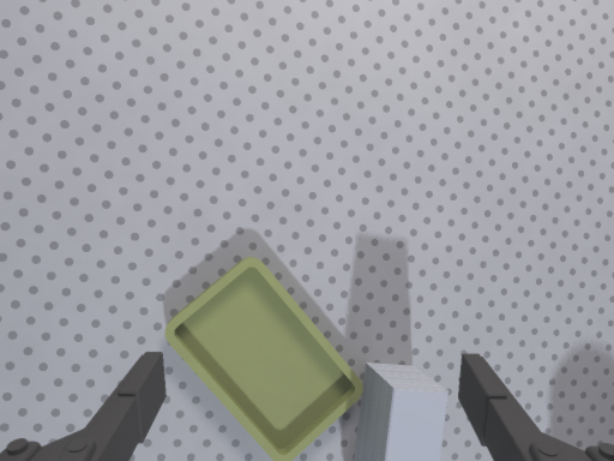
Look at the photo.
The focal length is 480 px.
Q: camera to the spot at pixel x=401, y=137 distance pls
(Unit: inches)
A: About 14.4 inches.
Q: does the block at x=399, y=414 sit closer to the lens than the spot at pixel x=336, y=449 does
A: Yes
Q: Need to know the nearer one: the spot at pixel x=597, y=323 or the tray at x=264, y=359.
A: the tray at x=264, y=359
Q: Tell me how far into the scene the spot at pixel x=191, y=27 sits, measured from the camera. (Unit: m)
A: 0.336 meters or so.
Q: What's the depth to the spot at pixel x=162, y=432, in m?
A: Maybe 0.336 meters.
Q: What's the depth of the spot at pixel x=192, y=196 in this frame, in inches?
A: It's 13.3 inches away.
